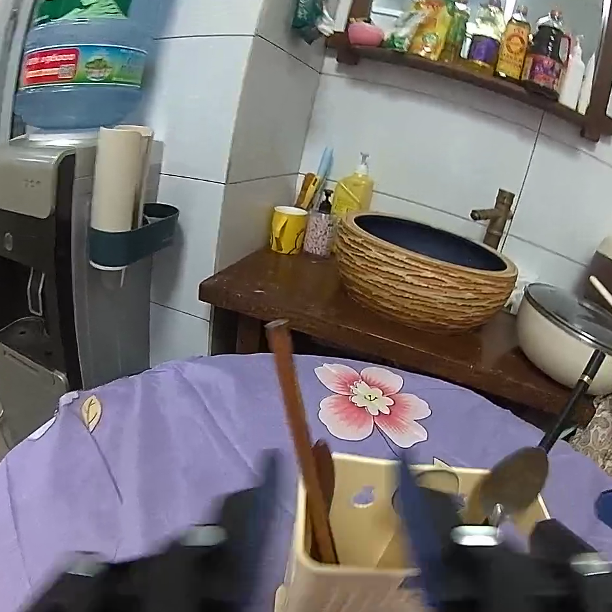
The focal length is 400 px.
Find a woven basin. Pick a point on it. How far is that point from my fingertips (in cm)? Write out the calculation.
Where the fingertips would meet: at (335, 461), depth ≈ 13.1 cm
Woven basin: at (418, 274), depth ≈ 64.9 cm
Forward = object depth - fingertip depth = 64.9 - 13.1 = 51.8 cm
Right of the fingertips ≈ 13.6 cm
Down from the fingertips ≈ -17.2 cm
Distance = √(forward² + right² + down²) = √(51.8² + 13.6² + (-17.2)²) = 56.2 cm
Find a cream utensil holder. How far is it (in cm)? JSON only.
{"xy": [360, 607], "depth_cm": 17.4}
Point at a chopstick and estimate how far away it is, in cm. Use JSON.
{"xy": [279, 342], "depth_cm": 15.1}
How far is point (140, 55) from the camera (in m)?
0.505
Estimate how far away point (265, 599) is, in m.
0.263
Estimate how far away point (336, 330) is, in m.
0.692
